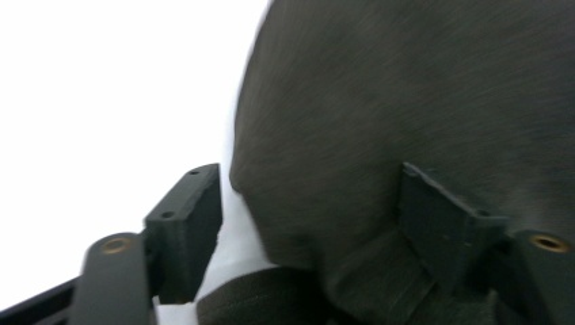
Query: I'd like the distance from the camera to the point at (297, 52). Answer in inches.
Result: Around 4.8 inches.
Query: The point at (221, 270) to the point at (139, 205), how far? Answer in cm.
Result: Around 4.9 centimeters.
